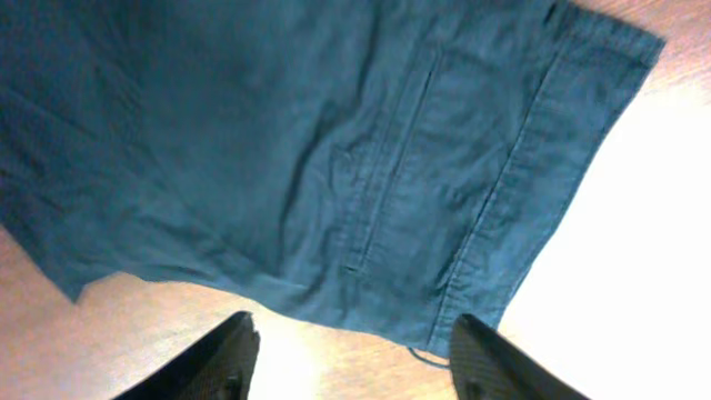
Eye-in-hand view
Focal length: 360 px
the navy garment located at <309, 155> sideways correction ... left by 1.2 in
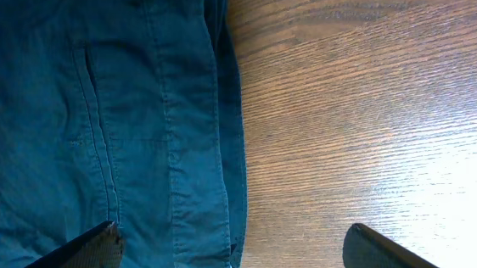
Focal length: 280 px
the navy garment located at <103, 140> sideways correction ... left by 4.1 in
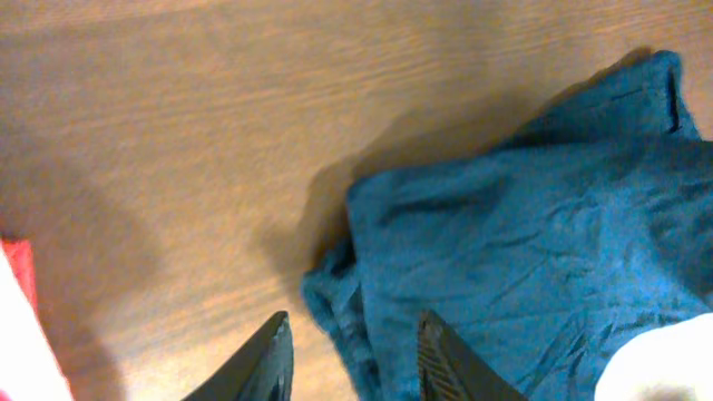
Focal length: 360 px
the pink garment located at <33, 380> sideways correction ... left by 9.2 in
